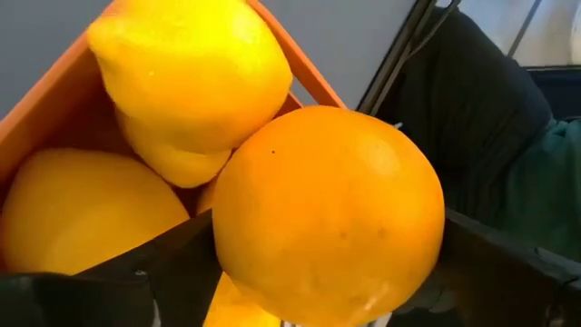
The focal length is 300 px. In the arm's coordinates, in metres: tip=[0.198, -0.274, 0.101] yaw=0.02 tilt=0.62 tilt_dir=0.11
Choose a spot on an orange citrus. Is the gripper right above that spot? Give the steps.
Orange citrus: at (328, 213)
Where the gripper would land: (213, 157)
Error right in the picture ≈ -0.022 m (measured parallel to the ground, though from here the point appears right of the landing spot)
Error up in the picture ≈ 0.019 m (measured parallel to the ground, though from here the point appears below the landing spot)
Picture right, in the arm's axes = (cos(yaw), sin(yaw)) = (cos(0.02), sin(0.02)) = (1.000, 0.020)
Picture up, in the arm's axes = (-sin(yaw), cos(yaw)) = (-0.020, 1.000)
Move = error right × picture right + error up × picture up = -0.022 × (1.000, 0.020) + 0.019 × (-0.020, 1.000) = (-0.022, 0.019) m
Goal = tip + move = (0.198, -0.274) + (-0.022, 0.019) = (0.176, -0.255) m
Distance to move = √((-0.022)² + 0.019²) = 0.029 m
Lined up (within 0.02 m)? 0.029 ≥ 0.02, so no
